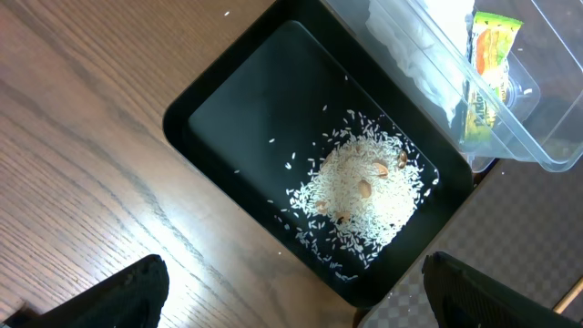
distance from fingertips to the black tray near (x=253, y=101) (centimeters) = 23.2
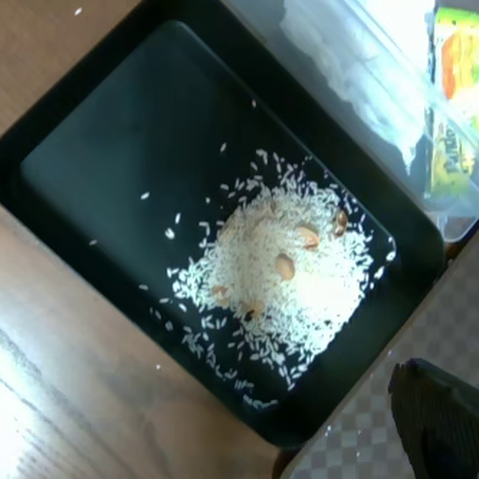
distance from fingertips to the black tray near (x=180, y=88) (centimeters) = 26.9
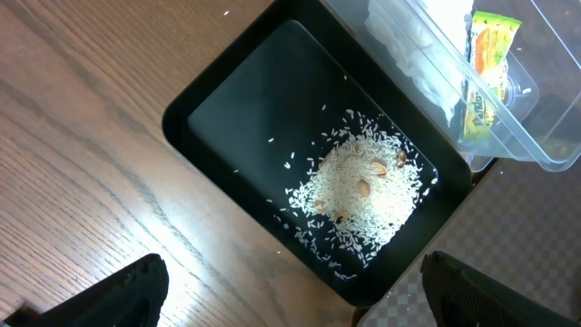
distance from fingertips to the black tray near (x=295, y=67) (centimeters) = 25.2
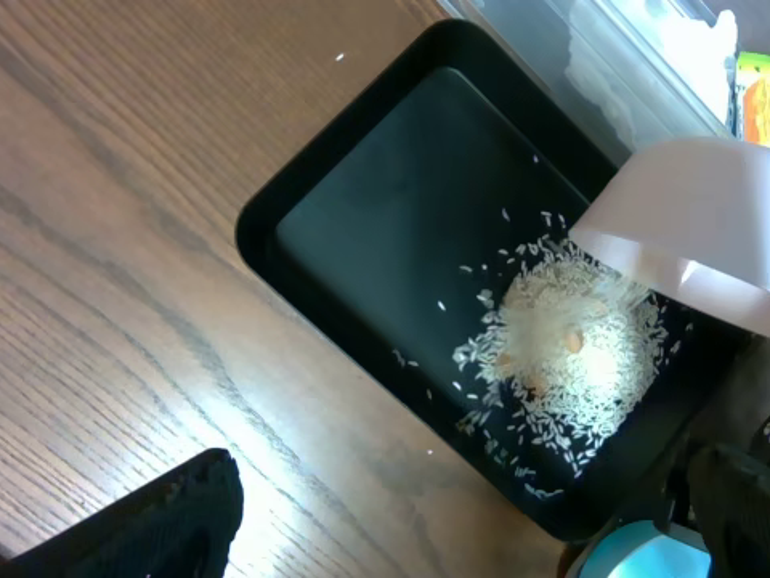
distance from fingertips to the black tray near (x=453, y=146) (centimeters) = 26.9
